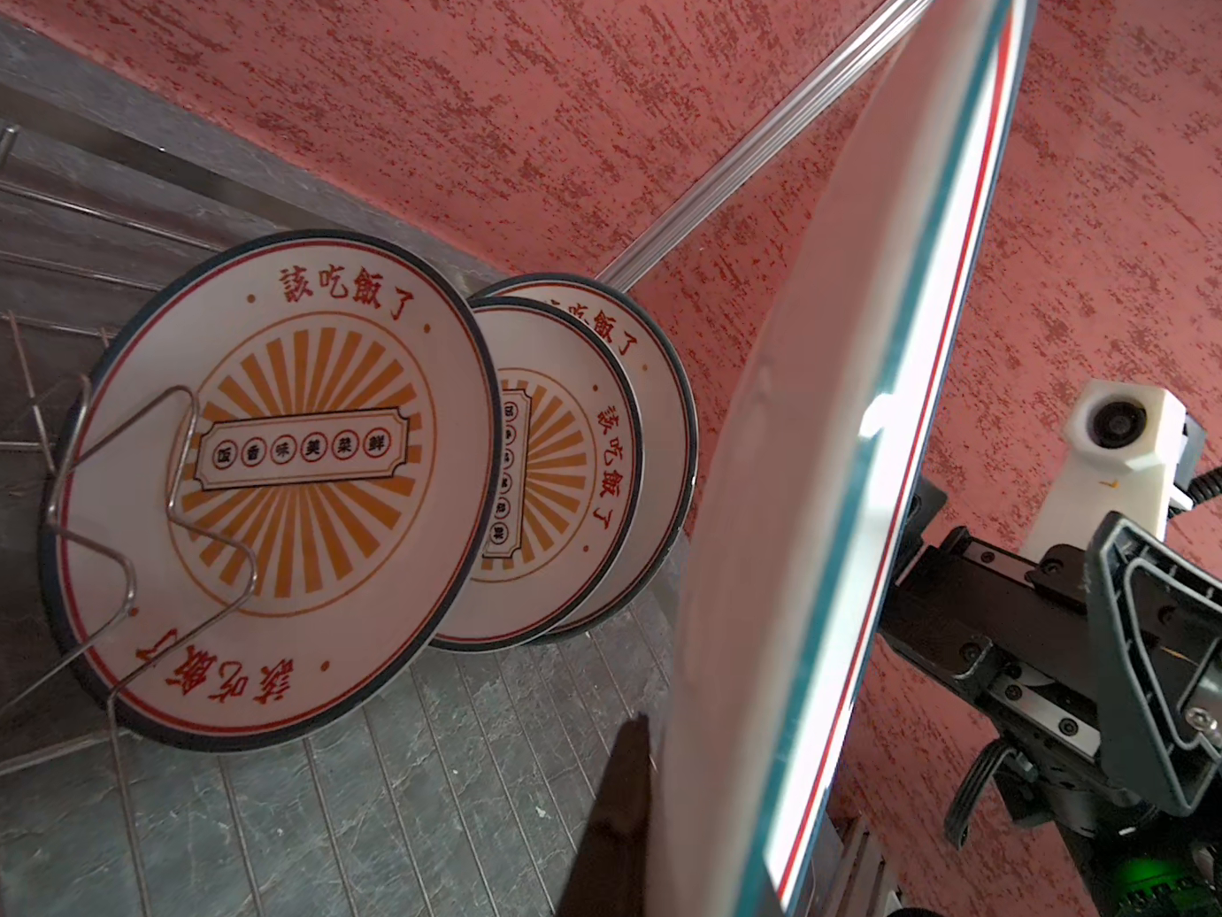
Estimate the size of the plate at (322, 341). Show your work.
Actual span ≈ 18.1 cm
Opposite edges: (247, 243), (314, 726)
Apparent span = √((314 − 247)² + (726 − 243)²) = 488 px
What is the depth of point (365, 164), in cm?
58.6
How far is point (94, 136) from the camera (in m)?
0.368
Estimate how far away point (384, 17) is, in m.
0.491
